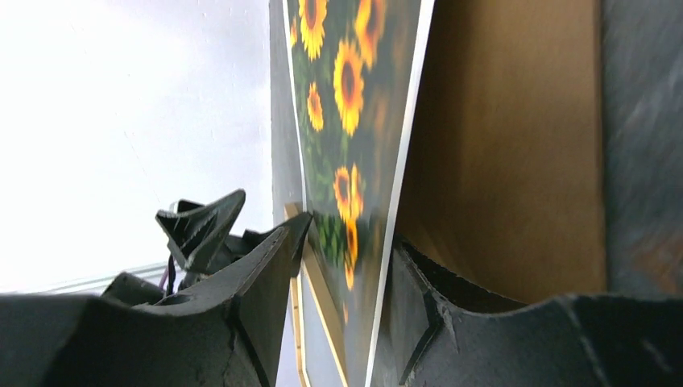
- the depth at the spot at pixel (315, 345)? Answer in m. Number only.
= 0.511
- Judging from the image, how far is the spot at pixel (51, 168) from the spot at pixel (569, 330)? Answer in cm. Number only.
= 75.9
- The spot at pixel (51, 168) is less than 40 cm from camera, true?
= No.
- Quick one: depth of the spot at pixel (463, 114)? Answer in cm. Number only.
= 11.7
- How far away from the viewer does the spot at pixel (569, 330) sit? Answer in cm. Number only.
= 3.2
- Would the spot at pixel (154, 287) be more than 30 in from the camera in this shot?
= No.
